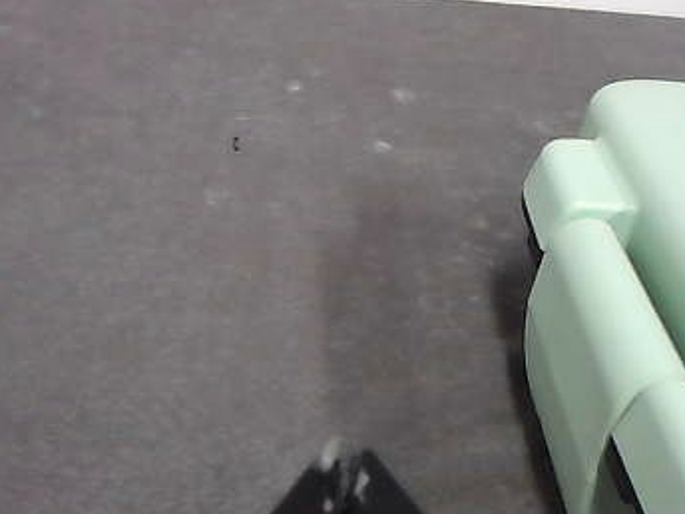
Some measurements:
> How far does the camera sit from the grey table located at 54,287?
34.2 cm
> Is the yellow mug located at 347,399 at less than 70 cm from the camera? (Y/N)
I don't see a yellow mug.
